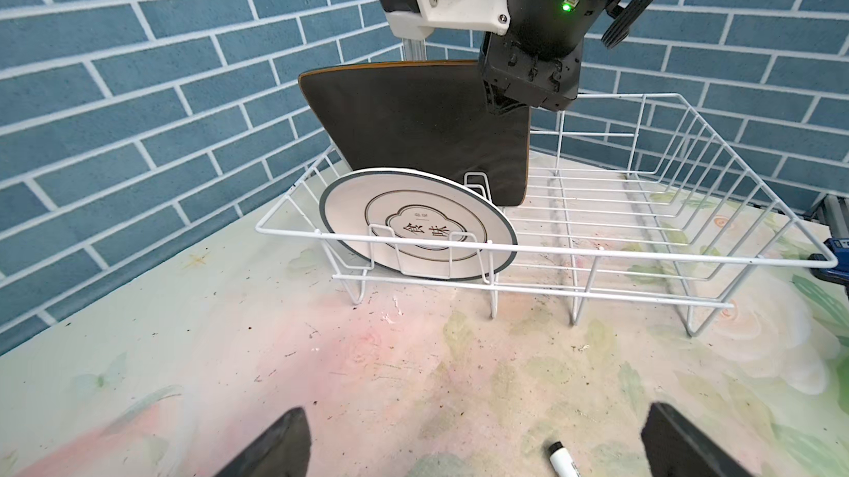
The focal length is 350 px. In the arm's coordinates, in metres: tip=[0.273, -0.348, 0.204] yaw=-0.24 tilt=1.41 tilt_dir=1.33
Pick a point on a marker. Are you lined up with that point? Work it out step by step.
Marker: pixel (563, 464)
Spot straight below the gripper: below the image
Offset right in the image ≈ 0.061 m
Offset up in the image ≈ 0.058 m
Image right, in the arm's axes = (cos(yaw), sin(yaw)) = (cos(-0.24), sin(-0.24)) = (0.971, -0.238)
Image up, in the arm's axes = (-sin(yaw), cos(yaw)) = (0.238, 0.971)
Move = offset right × image right + offset up × image up = 0.061 × (0.971, -0.238) + 0.058 × (0.238, 0.971) = (0.073, 0.042) m
Target = tip + move = (0.273, -0.348) + (0.073, 0.042) = (0.346, -0.306) m
Distance to move = √(0.073² + 0.042²) = 0.084 m
Lined up (within 0.02 m)? 0.084 ≥ 0.02, so no
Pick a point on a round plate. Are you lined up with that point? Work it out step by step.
Round plate: pixel (422, 205)
Spot straight below the gripper: below the image
Offset right in the image ≈ -0.044 m
Offset up in the image ≈ 0.202 m
Image right, in the arm's axes = (cos(yaw), sin(yaw)) = (cos(-0.24), sin(-0.24)) = (0.971, -0.238)
Image up, in the arm's axes = (-sin(yaw), cos(yaw)) = (0.238, 0.971)
Move = offset right × image right + offset up × image up = -0.044 × (0.971, -0.238) + 0.202 × (0.238, 0.971) = (0.005, 0.207) m
Target = tip + move = (0.273, -0.348) + (0.005, 0.207) = (0.278, -0.141) m
Distance to move = √(0.005² + 0.207²) = 0.207 m
Lined up (within 0.02 m)? 0.207 ≥ 0.02, so no
